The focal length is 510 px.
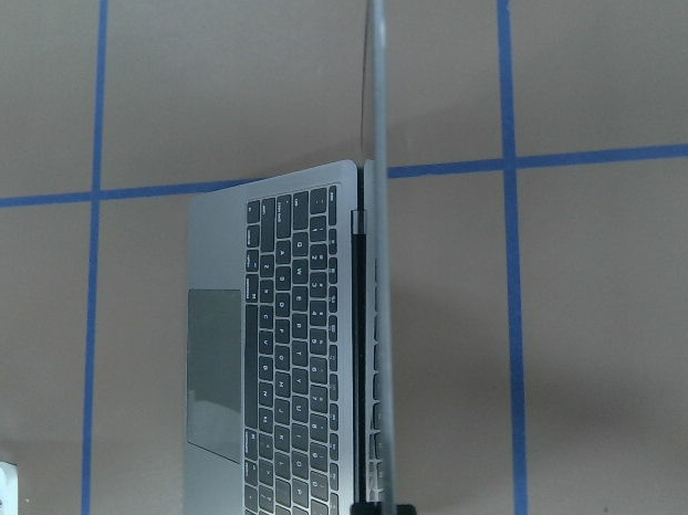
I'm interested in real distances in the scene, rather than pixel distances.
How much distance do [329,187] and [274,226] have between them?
65mm

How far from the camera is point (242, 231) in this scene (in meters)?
0.43

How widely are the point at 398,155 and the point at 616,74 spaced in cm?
17.9

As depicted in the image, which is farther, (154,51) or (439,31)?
(154,51)

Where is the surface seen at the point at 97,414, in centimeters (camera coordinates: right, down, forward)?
(-23.5, 15.1, 49.0)

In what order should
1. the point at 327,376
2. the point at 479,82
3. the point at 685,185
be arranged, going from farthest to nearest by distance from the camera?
the point at 479,82 > the point at 685,185 > the point at 327,376

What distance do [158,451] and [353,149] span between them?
326 mm

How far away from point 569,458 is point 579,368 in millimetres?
67

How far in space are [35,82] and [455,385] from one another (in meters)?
0.52

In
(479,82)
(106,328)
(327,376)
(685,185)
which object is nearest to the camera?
(327,376)

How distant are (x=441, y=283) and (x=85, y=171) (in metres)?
0.37

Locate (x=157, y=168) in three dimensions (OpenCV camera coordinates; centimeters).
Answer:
(-18.0, -8.6, 49.7)

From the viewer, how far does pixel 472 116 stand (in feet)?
1.39

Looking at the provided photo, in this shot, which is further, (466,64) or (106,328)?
(106,328)

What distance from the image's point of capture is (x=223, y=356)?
43.5 cm

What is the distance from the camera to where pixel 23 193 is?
53.5 cm

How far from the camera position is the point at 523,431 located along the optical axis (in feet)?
1.28

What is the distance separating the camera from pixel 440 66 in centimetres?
43.4

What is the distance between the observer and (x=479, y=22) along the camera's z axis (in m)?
0.43

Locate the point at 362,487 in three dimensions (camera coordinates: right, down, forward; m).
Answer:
(0.011, 0.141, 0.313)

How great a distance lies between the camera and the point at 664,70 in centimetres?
38.9

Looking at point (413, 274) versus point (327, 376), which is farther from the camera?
point (413, 274)

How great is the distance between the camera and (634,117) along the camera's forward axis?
1.286 ft
